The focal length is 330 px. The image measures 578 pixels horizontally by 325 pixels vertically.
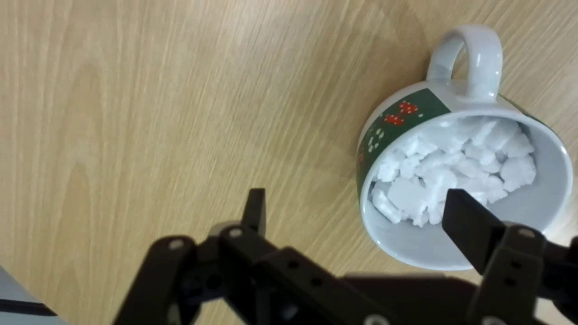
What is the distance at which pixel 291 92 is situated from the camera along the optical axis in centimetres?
26.6

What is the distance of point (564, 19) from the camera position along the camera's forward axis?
0.224 m

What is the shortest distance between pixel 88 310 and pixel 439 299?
0.507 m

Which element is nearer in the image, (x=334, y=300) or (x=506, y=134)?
(x=334, y=300)

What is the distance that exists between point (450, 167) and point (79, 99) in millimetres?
306

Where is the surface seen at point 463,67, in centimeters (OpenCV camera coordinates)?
(12.7, -7.1, 24.5)

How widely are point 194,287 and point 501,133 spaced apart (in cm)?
19.9

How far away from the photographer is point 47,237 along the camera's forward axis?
383 millimetres

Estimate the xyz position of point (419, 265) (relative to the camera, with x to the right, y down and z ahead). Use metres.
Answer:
(0.084, 0.067, 0.219)

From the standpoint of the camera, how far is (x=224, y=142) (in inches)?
11.63

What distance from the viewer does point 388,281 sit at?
0.094 metres

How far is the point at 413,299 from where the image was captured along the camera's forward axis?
3.42 inches

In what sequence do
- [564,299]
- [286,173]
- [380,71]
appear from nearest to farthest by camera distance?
[564,299]
[380,71]
[286,173]

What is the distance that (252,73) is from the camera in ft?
0.857

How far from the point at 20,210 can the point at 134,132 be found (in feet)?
0.618

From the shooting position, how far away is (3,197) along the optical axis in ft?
1.172

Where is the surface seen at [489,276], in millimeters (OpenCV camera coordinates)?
(52, 30, 87)

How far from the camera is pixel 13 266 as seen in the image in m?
0.417

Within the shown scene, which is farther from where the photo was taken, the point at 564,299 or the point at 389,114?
the point at 389,114

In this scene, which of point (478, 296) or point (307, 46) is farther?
point (307, 46)

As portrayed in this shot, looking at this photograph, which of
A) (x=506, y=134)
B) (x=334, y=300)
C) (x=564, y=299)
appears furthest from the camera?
(x=506, y=134)

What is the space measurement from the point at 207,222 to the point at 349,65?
0.698 ft

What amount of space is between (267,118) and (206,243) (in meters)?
0.175
